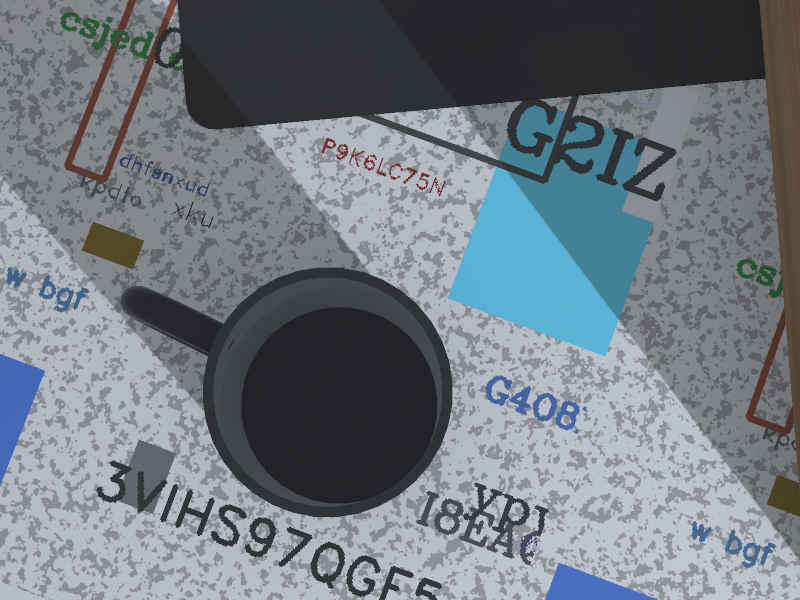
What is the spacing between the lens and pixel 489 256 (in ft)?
2.047

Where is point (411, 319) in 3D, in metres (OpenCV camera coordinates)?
(0.003, 0.006, 0.547)

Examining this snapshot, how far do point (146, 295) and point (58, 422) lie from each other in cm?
9.2

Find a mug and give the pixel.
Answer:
(317,387)

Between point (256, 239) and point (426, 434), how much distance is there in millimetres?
87

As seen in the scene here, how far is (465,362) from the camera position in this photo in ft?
2.036

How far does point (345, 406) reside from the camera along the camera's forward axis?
24.22 inches

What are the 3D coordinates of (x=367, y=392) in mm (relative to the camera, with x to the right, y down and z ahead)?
(-11, 31, 616)

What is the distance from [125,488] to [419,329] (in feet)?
0.430

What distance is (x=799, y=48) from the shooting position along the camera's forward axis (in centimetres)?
57.6

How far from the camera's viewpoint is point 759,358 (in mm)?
620

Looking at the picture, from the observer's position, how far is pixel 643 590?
0.613m

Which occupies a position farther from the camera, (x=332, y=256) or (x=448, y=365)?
(x=332, y=256)

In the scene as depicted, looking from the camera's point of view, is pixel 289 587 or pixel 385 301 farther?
pixel 289 587

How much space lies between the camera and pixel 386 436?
614mm

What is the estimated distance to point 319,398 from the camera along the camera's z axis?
2.019 ft

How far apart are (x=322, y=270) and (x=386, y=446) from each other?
102mm
